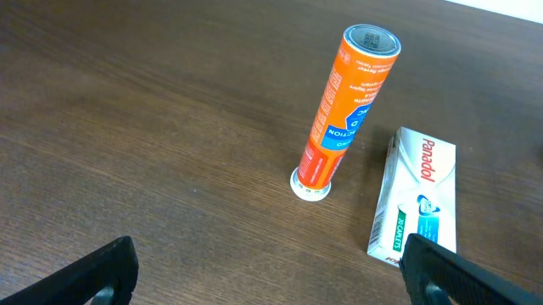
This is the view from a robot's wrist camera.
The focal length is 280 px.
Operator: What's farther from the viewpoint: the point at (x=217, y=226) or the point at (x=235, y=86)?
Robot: point at (x=235, y=86)
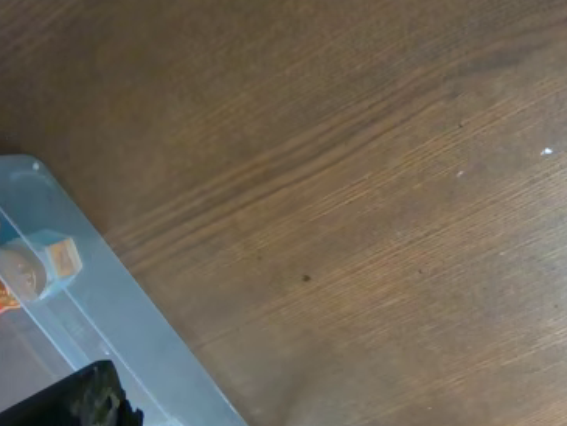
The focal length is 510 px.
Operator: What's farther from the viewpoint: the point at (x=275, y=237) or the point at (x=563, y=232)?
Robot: point at (x=275, y=237)
